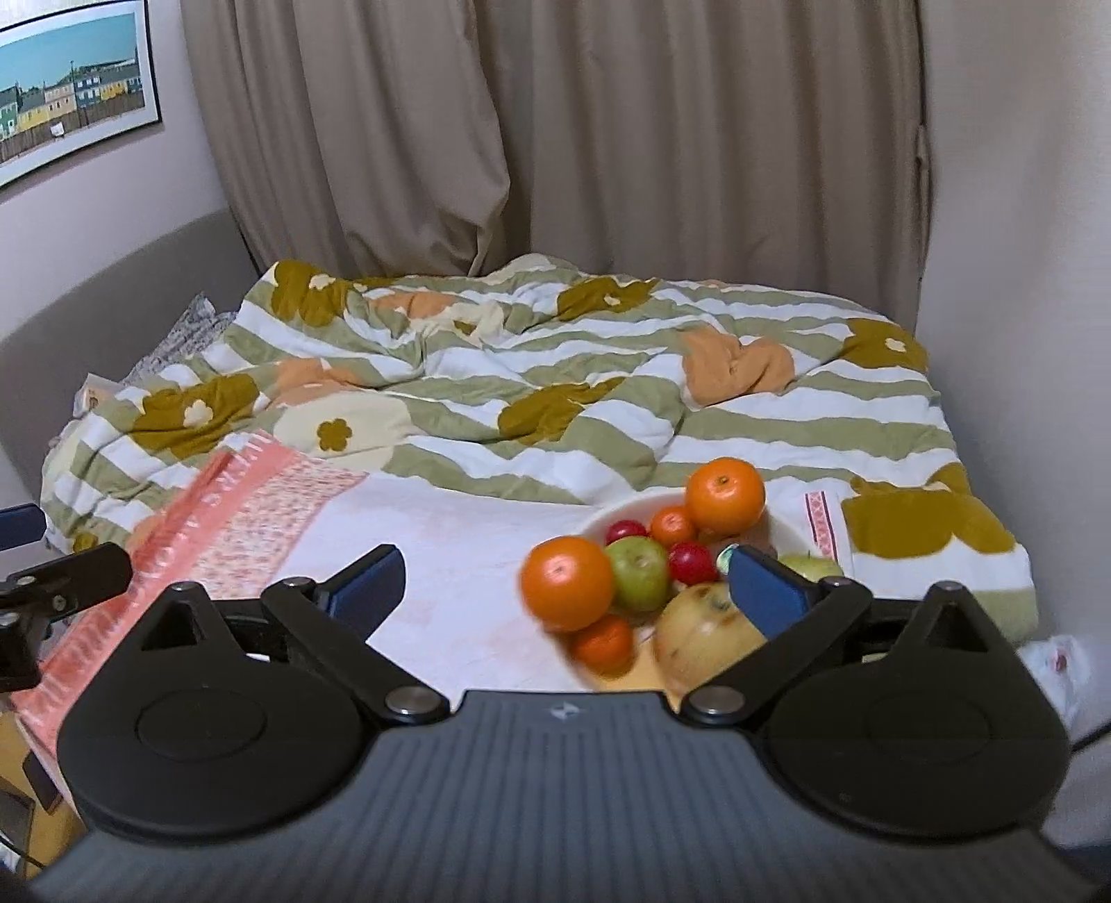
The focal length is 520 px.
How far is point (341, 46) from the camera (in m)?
1.063
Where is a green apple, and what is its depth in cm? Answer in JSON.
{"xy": [638, 559], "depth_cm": 32.6}
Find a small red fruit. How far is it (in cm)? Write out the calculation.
Pixel: (692, 565)
Opposite edges: (668, 566), (714, 559)
Span in pixels = sqrt((714 - 668)**2 + (566 - 559)**2) = 47 px
Real span ~ 3.0 cm
Distance = focal length * real span / span in pixels = 520 * 3.0 / 47 = 33.2 cm
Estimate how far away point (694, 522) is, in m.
0.354
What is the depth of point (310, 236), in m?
1.492
